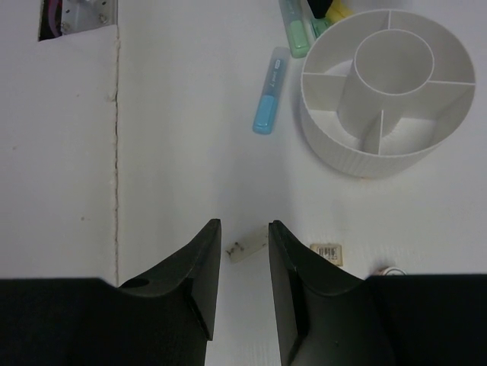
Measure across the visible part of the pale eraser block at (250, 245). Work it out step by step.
Physical size ≈ 2.0 cm
Opposite edges: (245, 236), (254, 251)
Apparent size = sqrt((254 - 245)^2 + (251 - 236)^2) = 17 px
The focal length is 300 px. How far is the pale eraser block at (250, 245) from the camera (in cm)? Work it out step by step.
Depth = focal length * physical size / apparent size = 300 * 2.0 / 17 = 35.3 cm
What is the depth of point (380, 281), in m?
0.04
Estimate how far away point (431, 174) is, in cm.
32.8
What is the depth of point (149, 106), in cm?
40.2
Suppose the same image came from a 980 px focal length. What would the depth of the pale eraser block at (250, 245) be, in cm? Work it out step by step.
Depth = focal length * physical size / apparent size = 980 * 2.0 / 17 = 115.3 cm
